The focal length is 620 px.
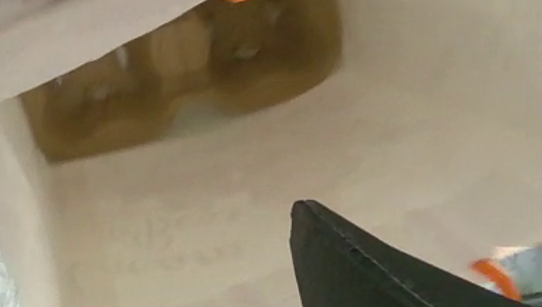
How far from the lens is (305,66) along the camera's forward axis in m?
0.429

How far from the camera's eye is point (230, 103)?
0.415 metres

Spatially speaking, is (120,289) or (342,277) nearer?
(342,277)

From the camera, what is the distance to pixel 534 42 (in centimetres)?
25.4

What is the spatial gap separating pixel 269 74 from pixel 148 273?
20.1 cm

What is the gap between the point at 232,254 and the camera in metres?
0.271

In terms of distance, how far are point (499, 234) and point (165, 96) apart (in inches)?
8.87

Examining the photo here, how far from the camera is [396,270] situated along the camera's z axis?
0.335 feet

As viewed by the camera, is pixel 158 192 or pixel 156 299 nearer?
pixel 156 299

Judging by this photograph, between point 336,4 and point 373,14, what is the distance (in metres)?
0.048

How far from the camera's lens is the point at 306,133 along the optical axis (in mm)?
369

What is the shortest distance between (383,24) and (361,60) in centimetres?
3.9

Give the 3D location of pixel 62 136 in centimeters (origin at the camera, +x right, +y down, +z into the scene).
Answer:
(-13.2, -1.1, 37.5)

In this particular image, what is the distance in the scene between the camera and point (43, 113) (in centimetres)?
36.9

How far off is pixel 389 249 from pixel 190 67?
303 millimetres

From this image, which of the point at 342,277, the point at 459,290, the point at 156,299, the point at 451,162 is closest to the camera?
the point at 459,290

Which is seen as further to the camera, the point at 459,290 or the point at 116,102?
the point at 116,102

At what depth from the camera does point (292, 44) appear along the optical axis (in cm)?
43.1

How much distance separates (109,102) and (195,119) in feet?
0.191

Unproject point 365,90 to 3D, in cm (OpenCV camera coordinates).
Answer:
(5.4, -3.8, 38.1)

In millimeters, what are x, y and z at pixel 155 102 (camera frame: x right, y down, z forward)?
(-77, -34, 400)

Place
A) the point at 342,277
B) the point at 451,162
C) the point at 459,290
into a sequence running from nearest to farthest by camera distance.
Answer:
1. the point at 459,290
2. the point at 342,277
3. the point at 451,162

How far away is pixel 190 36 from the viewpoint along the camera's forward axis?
0.388 metres
